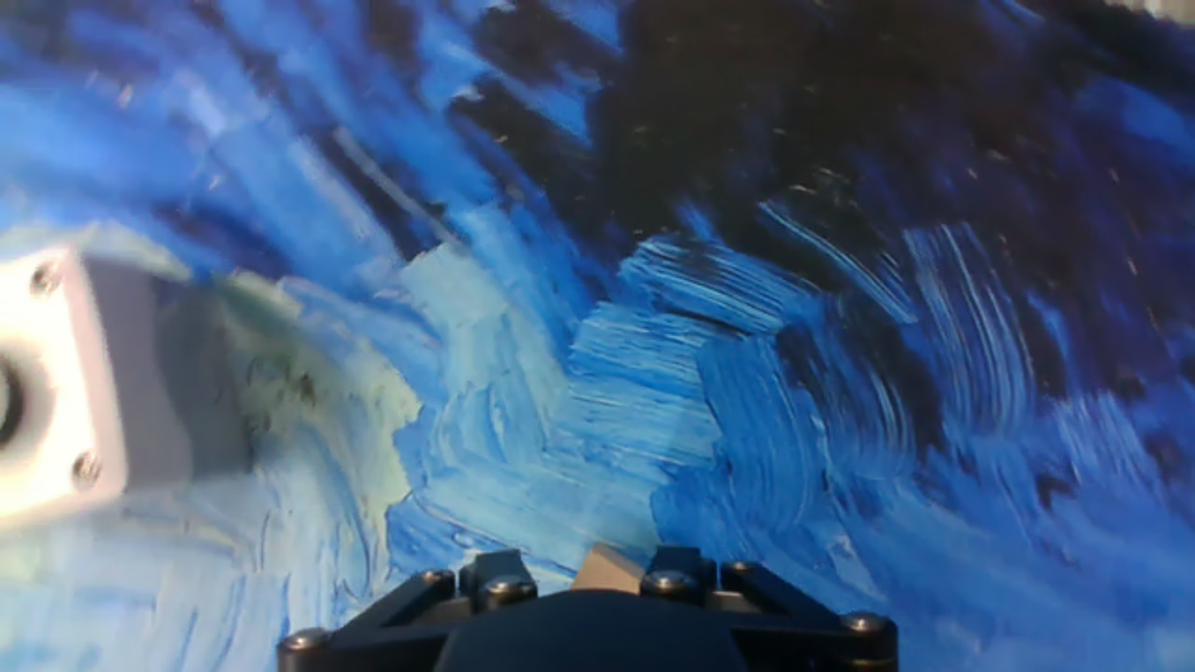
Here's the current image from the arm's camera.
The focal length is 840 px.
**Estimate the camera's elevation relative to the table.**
27.9cm

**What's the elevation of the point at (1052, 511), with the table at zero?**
0.0cm

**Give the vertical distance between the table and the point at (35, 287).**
6.9cm

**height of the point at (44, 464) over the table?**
7.0cm

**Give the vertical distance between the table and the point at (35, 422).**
7.0cm

